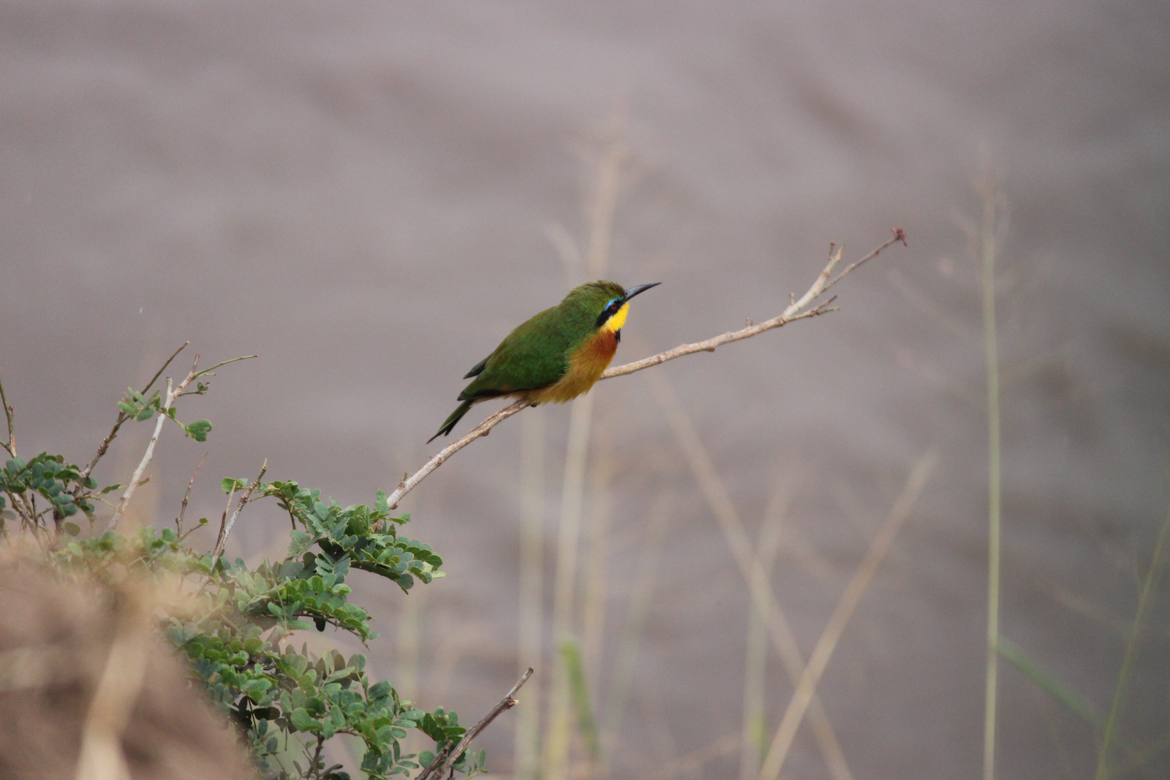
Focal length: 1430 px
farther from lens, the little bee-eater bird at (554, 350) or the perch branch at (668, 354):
The little bee-eater bird
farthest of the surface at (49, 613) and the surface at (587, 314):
The surface at (587, 314)
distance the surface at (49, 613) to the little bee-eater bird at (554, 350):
39.5 centimetres
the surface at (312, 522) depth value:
49.2 centimetres
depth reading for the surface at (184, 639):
45.6 centimetres
